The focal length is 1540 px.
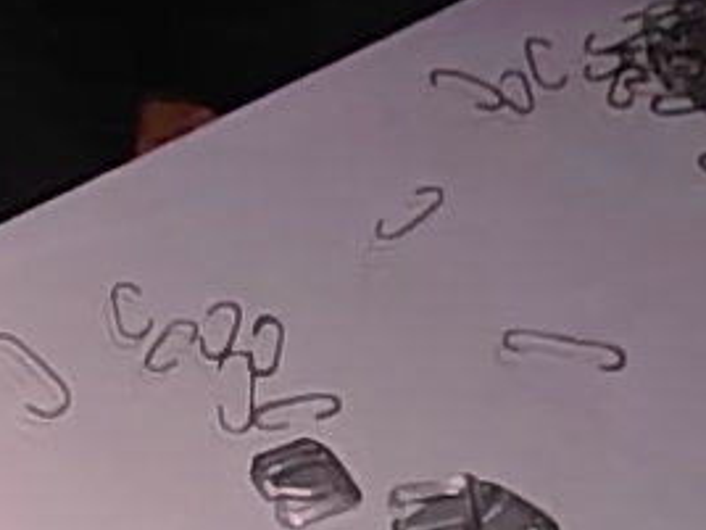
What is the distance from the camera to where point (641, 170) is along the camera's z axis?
0.698m

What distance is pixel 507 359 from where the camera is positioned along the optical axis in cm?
59.7

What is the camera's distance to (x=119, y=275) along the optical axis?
61.5cm

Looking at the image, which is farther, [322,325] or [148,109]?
[148,109]

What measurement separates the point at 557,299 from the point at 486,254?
4.4 centimetres

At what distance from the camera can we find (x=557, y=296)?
2.027ft

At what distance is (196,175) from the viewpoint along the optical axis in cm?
68.4

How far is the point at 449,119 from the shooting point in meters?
0.719

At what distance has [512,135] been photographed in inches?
28.43

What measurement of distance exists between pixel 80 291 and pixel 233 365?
73mm

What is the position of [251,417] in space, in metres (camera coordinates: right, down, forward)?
(-0.037, 0.056, 0.564)

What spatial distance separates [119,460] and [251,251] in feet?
0.404

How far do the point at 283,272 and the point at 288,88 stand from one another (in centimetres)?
13.9

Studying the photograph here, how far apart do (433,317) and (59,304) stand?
0.148m

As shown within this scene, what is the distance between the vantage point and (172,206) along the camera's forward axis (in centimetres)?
65.9

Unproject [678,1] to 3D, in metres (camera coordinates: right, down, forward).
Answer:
(0.160, -0.131, 0.795)

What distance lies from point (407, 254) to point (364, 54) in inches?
5.65

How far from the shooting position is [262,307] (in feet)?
2.000

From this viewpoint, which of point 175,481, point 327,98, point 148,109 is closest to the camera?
point 175,481

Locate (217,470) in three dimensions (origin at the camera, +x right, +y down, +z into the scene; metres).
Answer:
(-0.048, 0.073, 0.546)

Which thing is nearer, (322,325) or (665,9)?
(322,325)

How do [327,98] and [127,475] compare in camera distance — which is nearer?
[127,475]

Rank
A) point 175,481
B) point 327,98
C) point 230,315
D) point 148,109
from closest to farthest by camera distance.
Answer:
1. point 175,481
2. point 230,315
3. point 327,98
4. point 148,109
